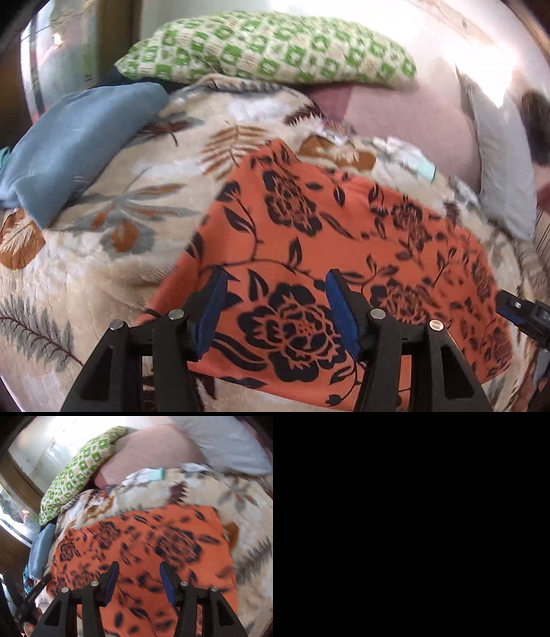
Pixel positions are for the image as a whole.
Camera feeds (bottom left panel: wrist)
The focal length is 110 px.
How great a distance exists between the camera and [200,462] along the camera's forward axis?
10.69 inches

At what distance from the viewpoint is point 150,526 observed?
195 mm

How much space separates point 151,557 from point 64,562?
27.2 cm

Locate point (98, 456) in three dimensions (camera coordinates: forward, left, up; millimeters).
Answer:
(301, 158, 308)

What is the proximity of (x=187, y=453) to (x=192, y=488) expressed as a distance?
18.0cm

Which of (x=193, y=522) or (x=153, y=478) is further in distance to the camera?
(x=153, y=478)

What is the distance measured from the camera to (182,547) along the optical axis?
15.5 centimetres

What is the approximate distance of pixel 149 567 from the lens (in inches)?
6.52

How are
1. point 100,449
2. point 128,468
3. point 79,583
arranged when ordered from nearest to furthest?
point 79,583 → point 100,449 → point 128,468

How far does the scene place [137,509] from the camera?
29.1cm

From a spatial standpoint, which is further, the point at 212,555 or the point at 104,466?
the point at 104,466

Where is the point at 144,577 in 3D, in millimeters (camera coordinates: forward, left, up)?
(162, -9, -68)

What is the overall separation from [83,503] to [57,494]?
0.165m

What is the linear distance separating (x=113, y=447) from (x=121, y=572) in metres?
0.450

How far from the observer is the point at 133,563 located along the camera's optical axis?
18.1 cm

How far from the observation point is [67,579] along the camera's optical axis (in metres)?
0.223

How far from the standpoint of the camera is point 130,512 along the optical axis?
242 millimetres
